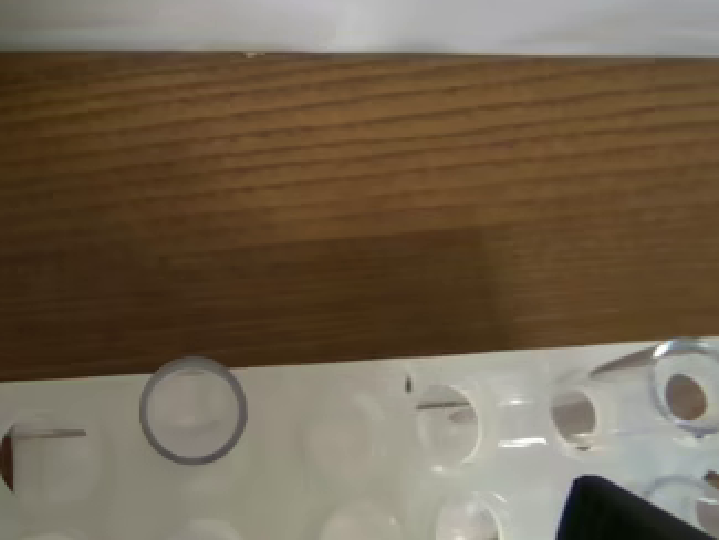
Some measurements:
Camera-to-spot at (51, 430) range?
5.3 inches.
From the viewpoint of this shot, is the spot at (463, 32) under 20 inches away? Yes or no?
Yes.
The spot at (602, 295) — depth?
11.8 inches.
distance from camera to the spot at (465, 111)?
12.1 inches.
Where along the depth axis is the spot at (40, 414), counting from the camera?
5.3 inches.
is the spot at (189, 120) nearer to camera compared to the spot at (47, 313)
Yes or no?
No.
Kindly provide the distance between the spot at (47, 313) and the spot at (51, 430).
3.9 inches.
